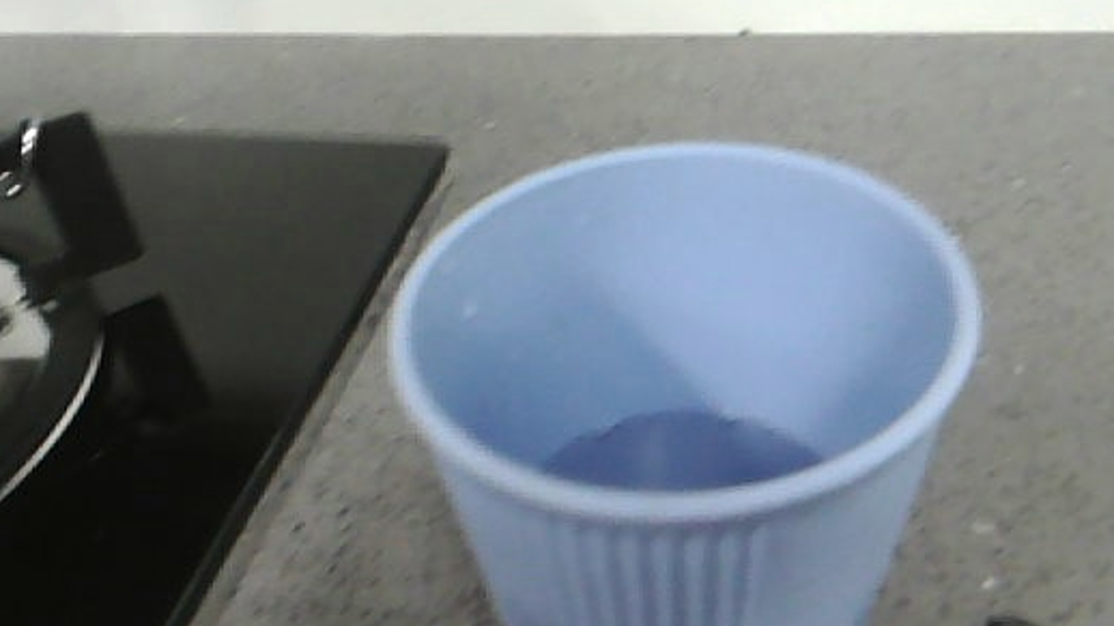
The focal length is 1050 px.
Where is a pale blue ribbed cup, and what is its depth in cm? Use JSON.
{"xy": [755, 282], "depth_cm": 19.2}
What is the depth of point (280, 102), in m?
0.452
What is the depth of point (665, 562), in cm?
13.3
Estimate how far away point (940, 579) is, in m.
0.246
